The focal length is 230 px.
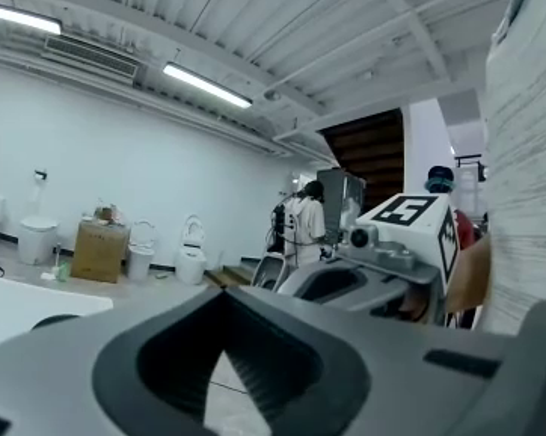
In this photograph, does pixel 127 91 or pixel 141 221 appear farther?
pixel 141 221

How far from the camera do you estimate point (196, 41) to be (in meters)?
1.863

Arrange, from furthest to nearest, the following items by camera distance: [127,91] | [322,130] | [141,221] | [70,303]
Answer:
[322,130] → [141,221] → [127,91] → [70,303]

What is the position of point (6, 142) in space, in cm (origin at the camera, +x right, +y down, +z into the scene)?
(-353.9, -87.5, 165.4)

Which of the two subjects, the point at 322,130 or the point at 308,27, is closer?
the point at 308,27

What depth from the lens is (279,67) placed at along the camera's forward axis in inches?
94.49

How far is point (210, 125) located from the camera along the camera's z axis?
3405mm

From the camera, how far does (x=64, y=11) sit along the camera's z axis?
1164mm

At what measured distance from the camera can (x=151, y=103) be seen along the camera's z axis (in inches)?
107.08

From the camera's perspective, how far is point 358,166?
3918 millimetres

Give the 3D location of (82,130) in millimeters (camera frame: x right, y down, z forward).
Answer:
(-2701, -1193, 2365)

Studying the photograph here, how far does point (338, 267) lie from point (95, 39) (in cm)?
337.0

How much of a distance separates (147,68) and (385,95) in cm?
320.1

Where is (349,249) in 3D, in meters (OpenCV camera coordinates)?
(0.076, 0.032, 0.233)

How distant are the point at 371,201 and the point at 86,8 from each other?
477.8 centimetres

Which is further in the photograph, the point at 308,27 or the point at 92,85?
the point at 92,85

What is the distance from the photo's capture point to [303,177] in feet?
17.326

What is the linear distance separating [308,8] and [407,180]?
7.609 ft

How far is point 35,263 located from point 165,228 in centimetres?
191.3

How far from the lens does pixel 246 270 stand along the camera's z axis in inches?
160.49

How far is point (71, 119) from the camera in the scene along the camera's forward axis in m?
2.238

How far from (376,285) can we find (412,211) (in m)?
0.078

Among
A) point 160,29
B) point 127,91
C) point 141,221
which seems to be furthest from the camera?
point 141,221
